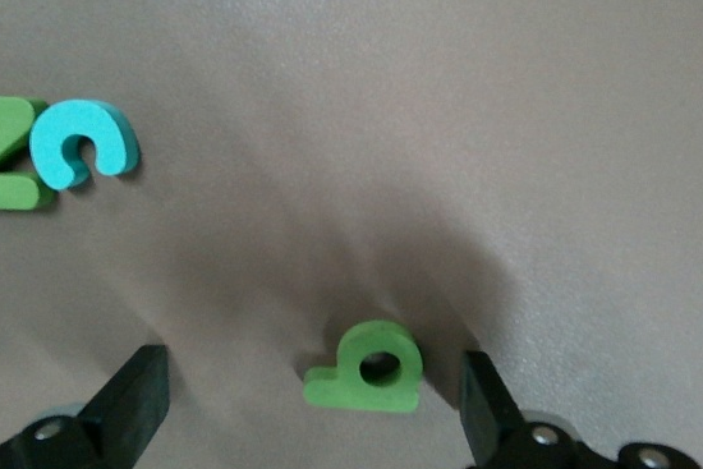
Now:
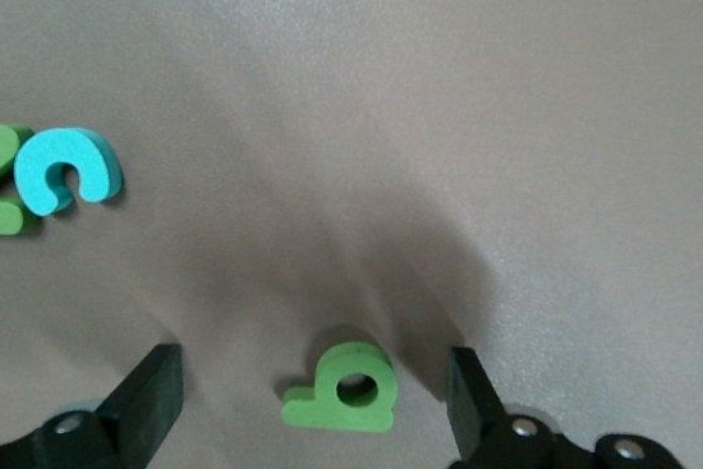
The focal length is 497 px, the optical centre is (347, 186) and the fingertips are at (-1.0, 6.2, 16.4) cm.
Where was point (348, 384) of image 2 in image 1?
[371, 363]
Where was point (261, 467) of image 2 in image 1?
[282, 448]
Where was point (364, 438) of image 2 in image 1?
[388, 419]
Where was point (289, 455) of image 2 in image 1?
[311, 436]
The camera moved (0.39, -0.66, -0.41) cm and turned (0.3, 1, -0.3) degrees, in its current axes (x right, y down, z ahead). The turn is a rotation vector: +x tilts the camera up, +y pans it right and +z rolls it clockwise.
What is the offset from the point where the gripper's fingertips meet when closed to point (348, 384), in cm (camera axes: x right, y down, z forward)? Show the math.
Same point in image 1: (371, 363)
Lens distortion: small
With the camera's turn undone = (371, 363) rotated by (-0.3, -1, 0.3) degrees = (361, 366)
Shift in y = 366 - 384 = -18 px
Pixels from centre = 366 - 186 = 180 px
Depth = (focal length * move down - pixels from centre * move ahead) / shift = (497 * (-0.66) - 180 * (-0.41)) / (-18) = (-328.02 - (-73.8)) / (-18) = -254.22 / (-18) = 14.1 cm
Right of the camera = (x - centre x) * depth / focal length = (348 - 347) * 14.1 / 497 = 0.0 cm
Down from the camera = (y - centre y) * depth / focal length = (384 - 186) * 14.1 / 497 = 5.6 cm
Offset = (right, down, depth) - fingertips = (0.0, 5.6, 14.1) - (-1.0, 6.2, 16.4) = (1.0, -0.6, -2.3) cm
Would the fingertips close on that exact spot? yes
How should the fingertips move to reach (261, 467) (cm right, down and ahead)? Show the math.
Same point in image 1: (282, 448)
Lens distortion: small
With the camera's turn undone = (282, 448) rotated by (-0.3, -1, 0.3) degrees = (272, 452)
Shift in y = 452 - 467 = -15 px
Pixels from centre = 452 - 186 = 266 px
Depth = (focal length * move down - pixels from centre * move ahead) / shift = (497 * (-0.66) - 266 * (-0.41)) / (-15) = (-328.02 - (-109.06)) / (-15) = -218.96 / (-15) = 14.6 cm
Right of the camera = (x - centre x) * depth / focal length = (261 - 347) * 14.6 / 497 = -2.5 cm
Down from the camera = (y - centre y) * depth / focal length = (467 - 186) * 14.6 / 497 = 8.3 cm
Offset = (right, down, depth) - fingertips = (-2.5, 8.3, 14.6) - (-1.0, 6.2, 16.4) = (-1.5, 2.1, -1.8) cm
Would the fingertips close on that exact spot? no
